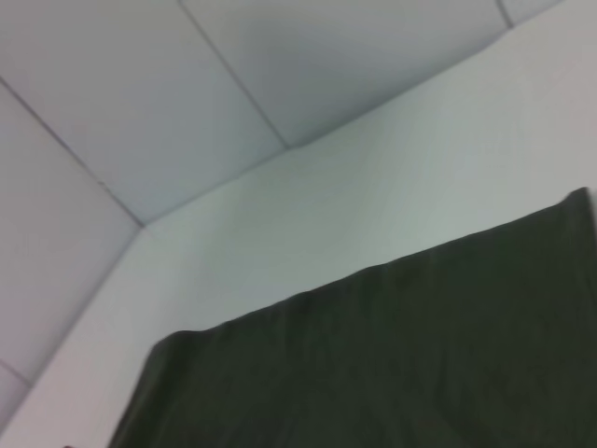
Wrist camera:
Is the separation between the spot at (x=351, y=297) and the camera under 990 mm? Yes
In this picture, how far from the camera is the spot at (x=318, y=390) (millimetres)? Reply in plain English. The z-distance from the camera to the spot at (x=318, y=390) is 458 mm.
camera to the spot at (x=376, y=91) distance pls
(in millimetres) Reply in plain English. The spot at (x=376, y=91) has a depth from the camera of 870 mm.
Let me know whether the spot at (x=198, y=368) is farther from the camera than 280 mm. Yes
